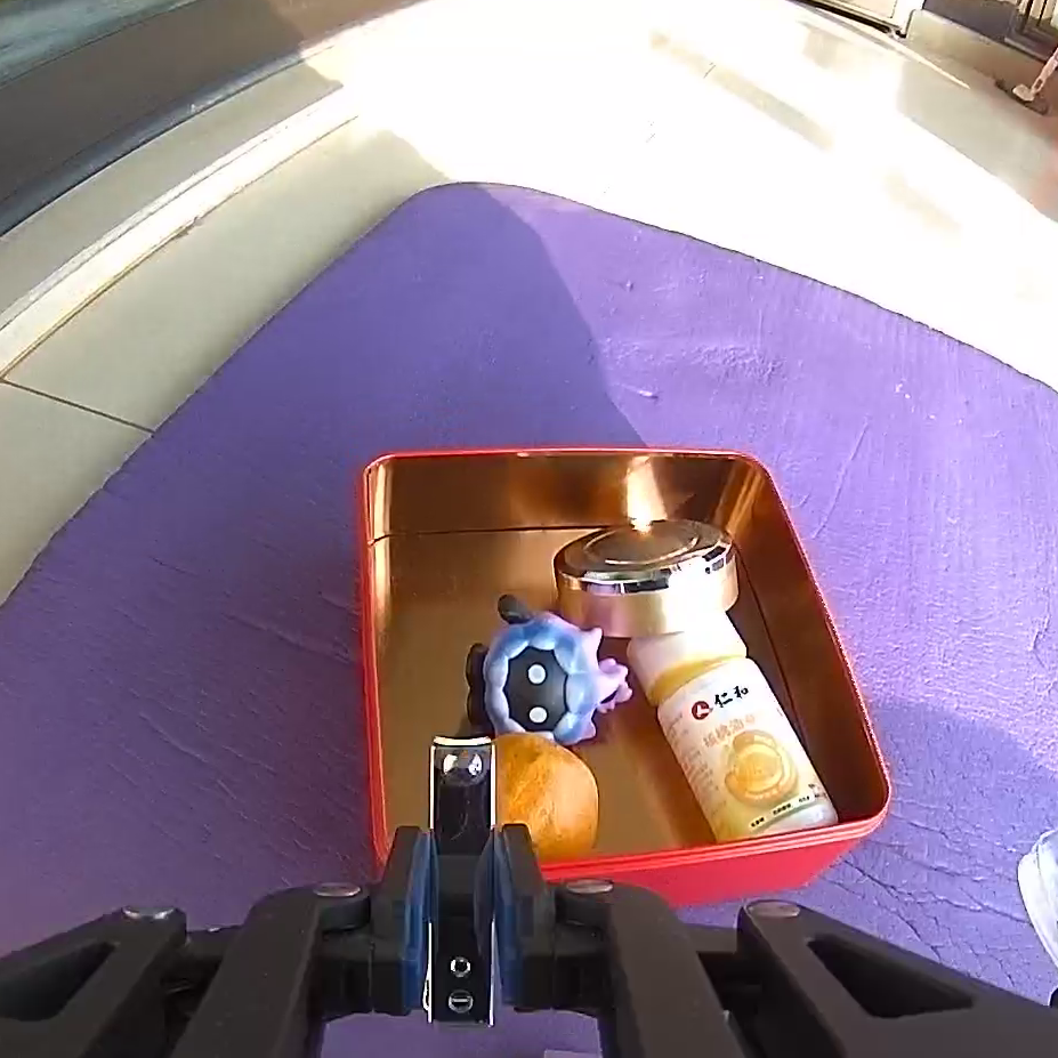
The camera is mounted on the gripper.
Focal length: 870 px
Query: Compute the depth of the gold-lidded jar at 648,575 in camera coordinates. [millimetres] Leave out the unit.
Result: 307
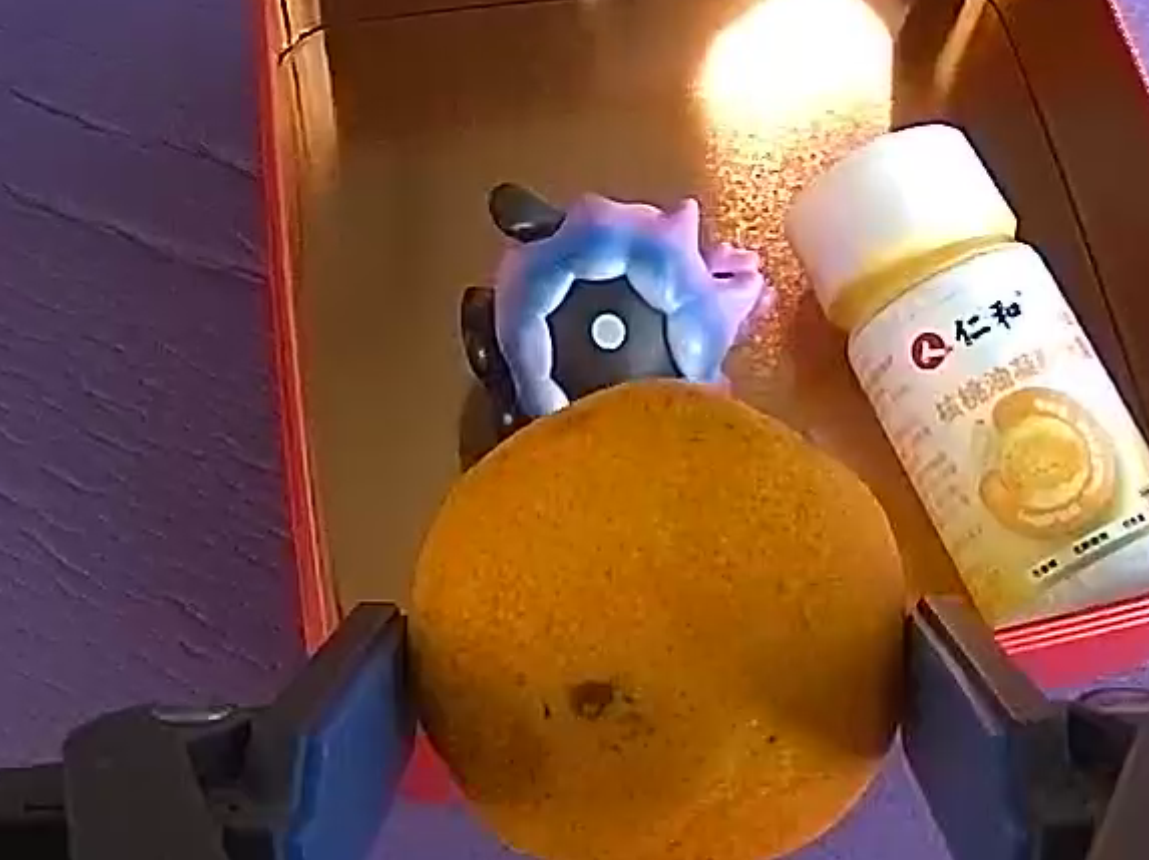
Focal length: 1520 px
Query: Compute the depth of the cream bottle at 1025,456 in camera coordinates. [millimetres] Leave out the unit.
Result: 267
